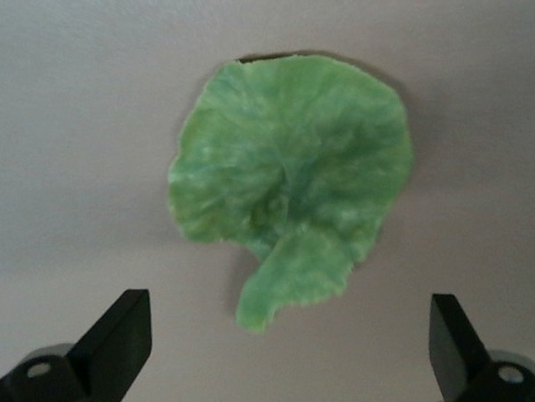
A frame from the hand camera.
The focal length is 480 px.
In the image seen by the wrist camera, must the arm shift upward or downward to aim at the lettuce?
up
Question for the scene: gripper goes 1 inch ahead in its facing direction — is the lettuce still beyond it? Yes or no?
yes
